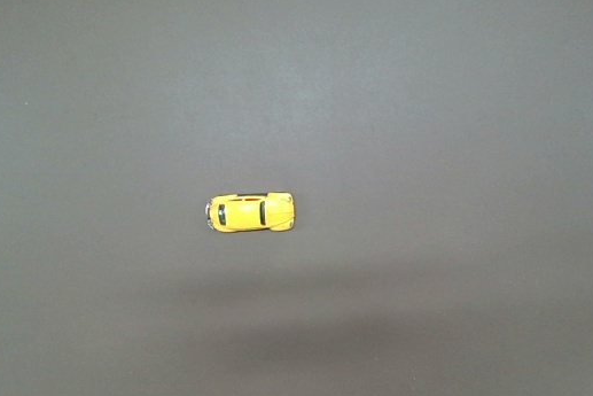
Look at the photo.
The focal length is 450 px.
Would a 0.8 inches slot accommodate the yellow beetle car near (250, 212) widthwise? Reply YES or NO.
NO

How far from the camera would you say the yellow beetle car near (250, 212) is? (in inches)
21.3

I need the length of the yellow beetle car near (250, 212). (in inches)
4.3

